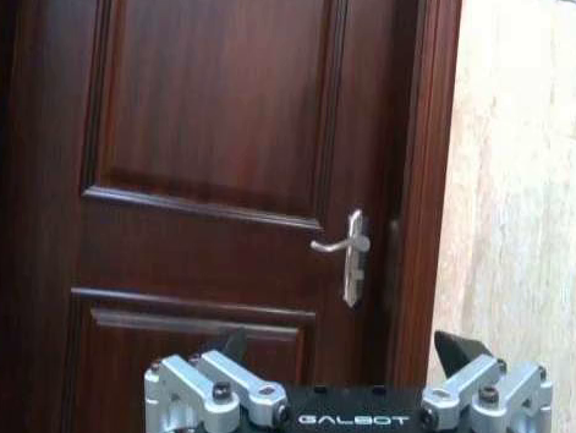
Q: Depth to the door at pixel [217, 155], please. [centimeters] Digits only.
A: 78.1
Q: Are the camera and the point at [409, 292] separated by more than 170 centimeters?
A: No
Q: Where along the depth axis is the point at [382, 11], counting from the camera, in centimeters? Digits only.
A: 82.5
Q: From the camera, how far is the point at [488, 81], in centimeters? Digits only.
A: 75.6
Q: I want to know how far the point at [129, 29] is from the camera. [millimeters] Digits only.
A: 751
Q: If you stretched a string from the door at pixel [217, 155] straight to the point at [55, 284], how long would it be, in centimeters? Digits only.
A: 33.5
